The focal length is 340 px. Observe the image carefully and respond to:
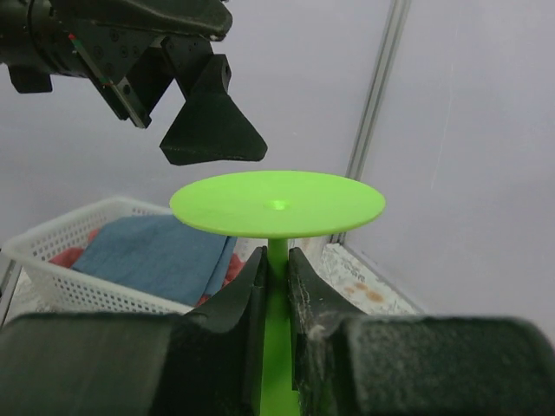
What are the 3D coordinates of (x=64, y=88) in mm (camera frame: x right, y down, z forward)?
(-365, -208, 567)

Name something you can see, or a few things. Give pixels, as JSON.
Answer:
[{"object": "white plastic basket", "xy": [61, 260]}]

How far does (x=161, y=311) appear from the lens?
432 mm

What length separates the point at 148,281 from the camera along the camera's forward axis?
530 millimetres

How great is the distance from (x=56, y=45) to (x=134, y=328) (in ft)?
0.811

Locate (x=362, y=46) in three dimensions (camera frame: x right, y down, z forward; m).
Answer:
(0.187, -0.376, 0.766)

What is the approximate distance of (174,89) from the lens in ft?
2.092

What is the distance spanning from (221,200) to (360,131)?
31.44 inches

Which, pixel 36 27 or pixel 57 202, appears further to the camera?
pixel 57 202

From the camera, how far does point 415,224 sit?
2.432ft

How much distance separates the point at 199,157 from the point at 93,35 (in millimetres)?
89

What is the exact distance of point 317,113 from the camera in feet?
2.594

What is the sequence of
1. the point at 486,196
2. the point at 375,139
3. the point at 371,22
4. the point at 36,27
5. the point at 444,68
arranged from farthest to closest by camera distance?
the point at 375,139 → the point at 371,22 → the point at 444,68 → the point at 486,196 → the point at 36,27

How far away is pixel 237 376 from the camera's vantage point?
6.1 centimetres

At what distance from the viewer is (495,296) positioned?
0.591 metres

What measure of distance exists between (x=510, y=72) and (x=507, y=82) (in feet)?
0.054

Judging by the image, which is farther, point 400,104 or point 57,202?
point 400,104

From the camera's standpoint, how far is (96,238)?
590mm
